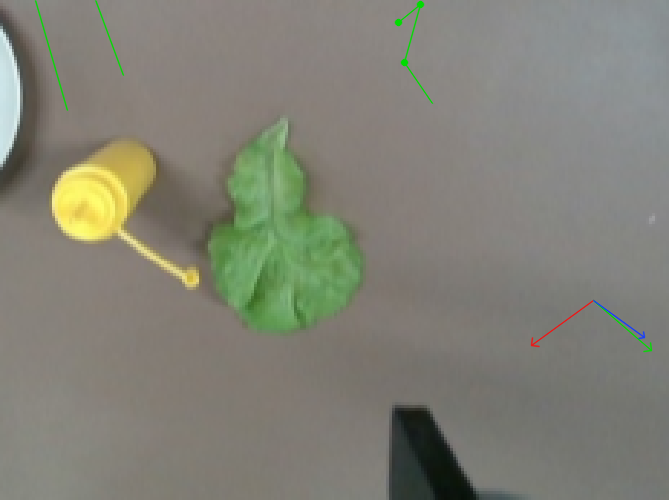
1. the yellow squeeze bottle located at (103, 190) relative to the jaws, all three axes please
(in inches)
left: 2.4 inches, up: 0.4 inches, forward: 10.8 inches
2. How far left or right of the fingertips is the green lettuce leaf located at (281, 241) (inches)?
right: 2.1 inches
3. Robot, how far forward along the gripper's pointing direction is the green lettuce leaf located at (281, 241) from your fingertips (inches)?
16.0 inches
